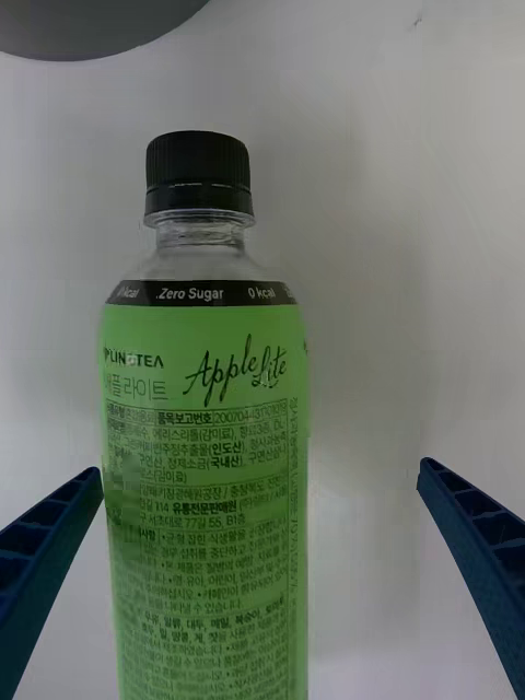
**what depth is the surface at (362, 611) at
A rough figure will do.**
Maybe 18 cm.

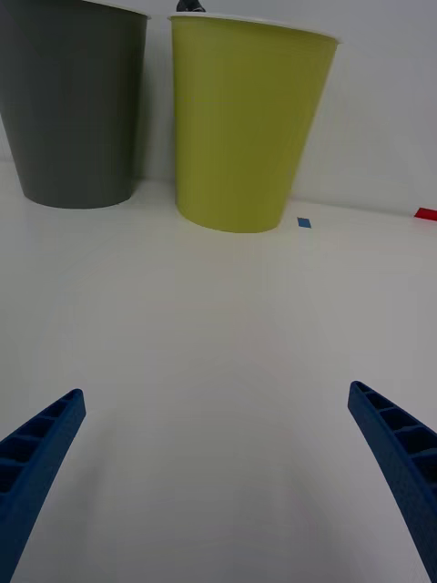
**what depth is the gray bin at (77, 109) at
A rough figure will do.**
Maybe 41 cm.

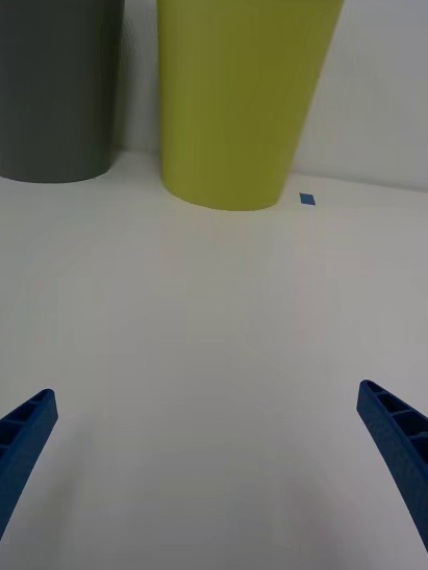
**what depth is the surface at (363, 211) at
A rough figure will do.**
Maybe 53 cm.

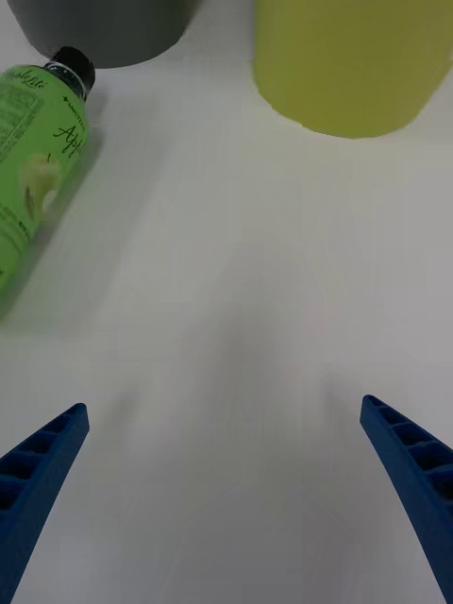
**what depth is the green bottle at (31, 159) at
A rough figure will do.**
Maybe 21 cm.

